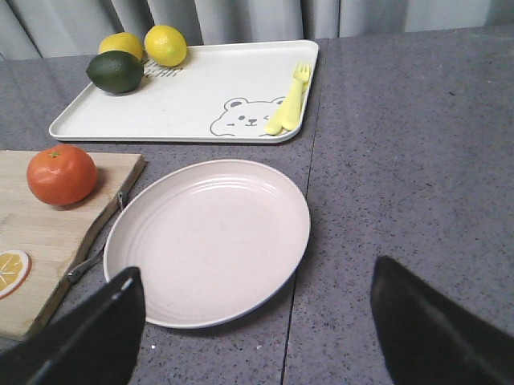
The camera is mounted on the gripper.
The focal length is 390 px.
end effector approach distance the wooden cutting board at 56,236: 0.274 metres.
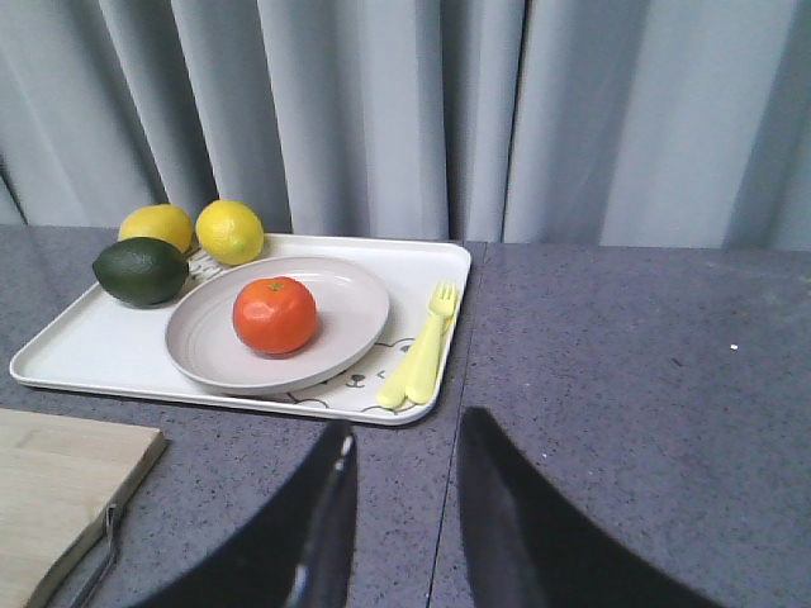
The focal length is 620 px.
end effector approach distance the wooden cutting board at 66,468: 0.264 metres.
